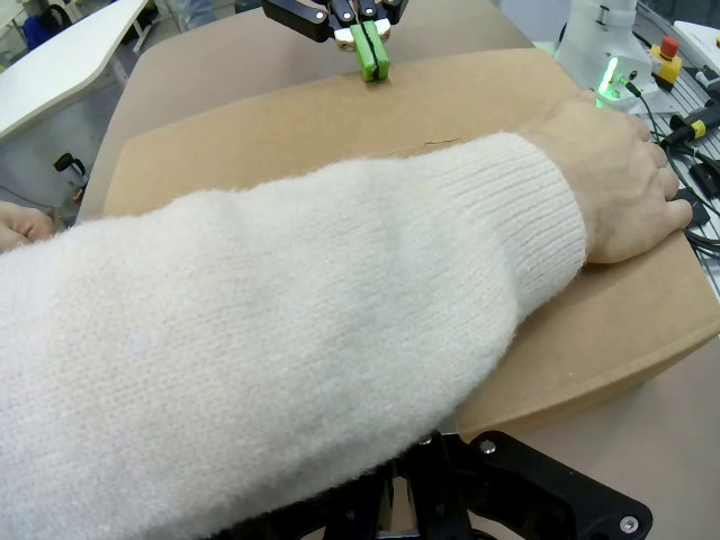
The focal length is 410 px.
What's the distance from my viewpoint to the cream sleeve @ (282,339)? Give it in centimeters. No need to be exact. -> 9 cm
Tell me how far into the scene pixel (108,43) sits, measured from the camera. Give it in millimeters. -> 698 mm
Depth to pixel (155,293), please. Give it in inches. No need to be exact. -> 3 in
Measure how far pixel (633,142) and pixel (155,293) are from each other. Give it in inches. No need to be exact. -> 8 in
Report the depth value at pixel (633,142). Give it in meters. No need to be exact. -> 0.17 m
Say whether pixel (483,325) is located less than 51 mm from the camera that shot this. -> no
